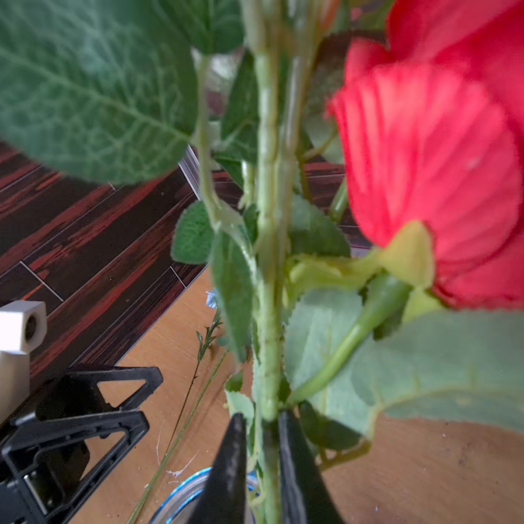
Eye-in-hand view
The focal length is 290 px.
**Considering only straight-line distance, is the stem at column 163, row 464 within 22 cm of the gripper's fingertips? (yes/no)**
No.

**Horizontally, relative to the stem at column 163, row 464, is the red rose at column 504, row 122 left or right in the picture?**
right

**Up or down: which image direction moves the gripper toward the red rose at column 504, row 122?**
up

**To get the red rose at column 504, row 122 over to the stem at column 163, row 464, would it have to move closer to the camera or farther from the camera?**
farther

